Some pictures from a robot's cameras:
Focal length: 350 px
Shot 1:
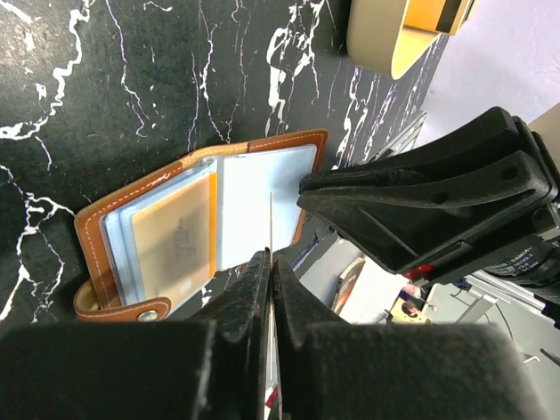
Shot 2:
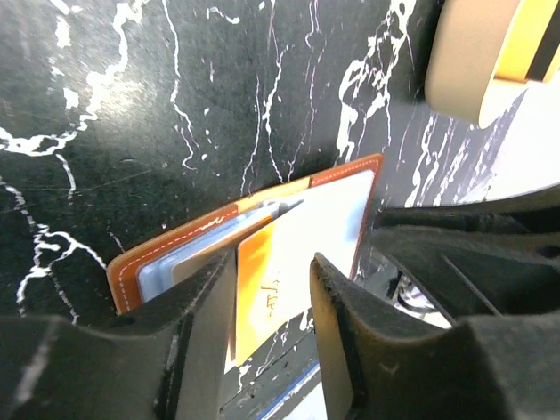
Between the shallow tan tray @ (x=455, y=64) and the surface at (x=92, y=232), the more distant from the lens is the shallow tan tray @ (x=455, y=64).
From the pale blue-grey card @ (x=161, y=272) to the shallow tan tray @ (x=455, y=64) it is 20.4 cm.
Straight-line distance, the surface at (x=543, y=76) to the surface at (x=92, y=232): 33.8 cm.
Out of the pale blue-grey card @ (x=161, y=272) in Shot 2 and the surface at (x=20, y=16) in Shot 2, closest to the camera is the surface at (x=20, y=16) in Shot 2.
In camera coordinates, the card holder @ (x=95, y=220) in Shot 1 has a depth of 14.1 cm.
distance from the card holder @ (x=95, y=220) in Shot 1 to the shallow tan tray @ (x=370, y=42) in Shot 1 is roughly 21.5 cm
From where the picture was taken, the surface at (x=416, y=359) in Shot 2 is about 4.4 cm away.
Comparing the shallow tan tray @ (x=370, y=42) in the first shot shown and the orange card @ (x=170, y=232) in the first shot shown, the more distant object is the shallow tan tray.
